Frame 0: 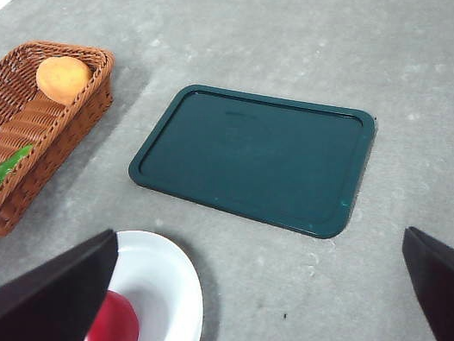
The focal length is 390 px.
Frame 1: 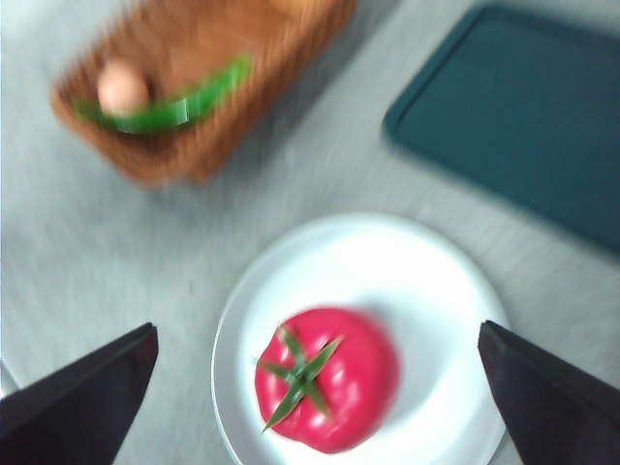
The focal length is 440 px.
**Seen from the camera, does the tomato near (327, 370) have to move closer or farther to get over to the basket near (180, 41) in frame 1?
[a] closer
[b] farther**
[b]

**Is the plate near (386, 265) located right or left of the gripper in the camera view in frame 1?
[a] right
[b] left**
[a]

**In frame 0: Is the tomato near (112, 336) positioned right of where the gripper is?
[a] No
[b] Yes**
[a]

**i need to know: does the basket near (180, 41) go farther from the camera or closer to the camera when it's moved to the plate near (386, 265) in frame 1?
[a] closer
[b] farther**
[a]

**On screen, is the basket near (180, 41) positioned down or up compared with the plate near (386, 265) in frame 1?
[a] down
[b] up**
[b]

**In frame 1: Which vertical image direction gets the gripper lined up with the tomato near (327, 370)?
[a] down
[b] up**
[a]

